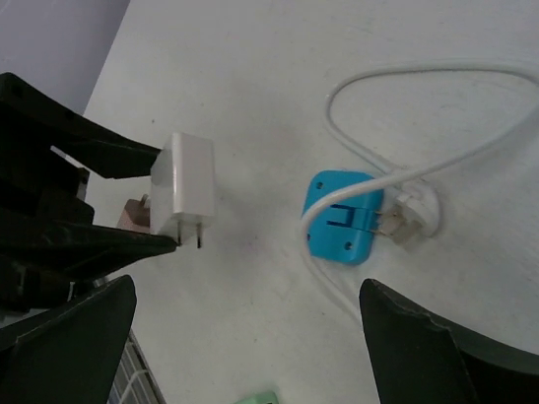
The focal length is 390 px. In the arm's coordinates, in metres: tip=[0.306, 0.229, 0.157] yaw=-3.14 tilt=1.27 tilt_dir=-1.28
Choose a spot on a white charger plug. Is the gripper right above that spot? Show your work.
White charger plug: pixel (182, 169)
Where the gripper would land: (398, 312)
Error right in the picture: about -0.075 m
Error up in the picture: about 0.080 m
Picture right, in the arm's axes = (cos(yaw), sin(yaw)) = (cos(-3.14), sin(-3.14)) = (-1.000, -0.002)
Picture up, in the arm's axes = (-sin(yaw), cos(yaw)) = (0.002, -1.000)
Move = error right * picture right + error up * picture up = -0.075 * (-1.000, -0.002) + 0.080 * (0.002, -1.000) = (0.075, -0.080) m
Goal = tip + move = (0.306, 0.229) + (0.075, -0.080) = (0.381, 0.149) m
Distance to move = sqrt(0.075^2 + (-0.080)^2) = 0.110 m
Lined up (within 0.02 m)? 0.110 >= 0.02, so no
